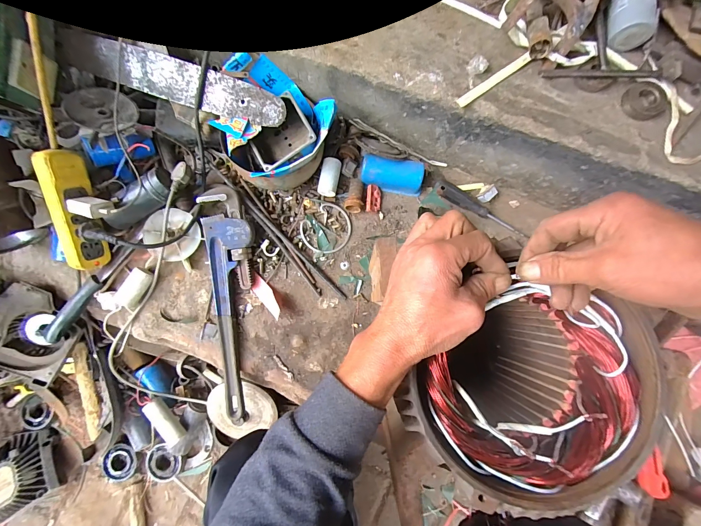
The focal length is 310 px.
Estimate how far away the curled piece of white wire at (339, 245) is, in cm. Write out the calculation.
Opposite edges: (298, 228), (352, 228)
Real size ~ 10.1 cm
Size in the image = 352 - 298 = 54 px
Distance = focal length * real size / size in the image = 310 * 10.1 / 54 = 58.0 cm
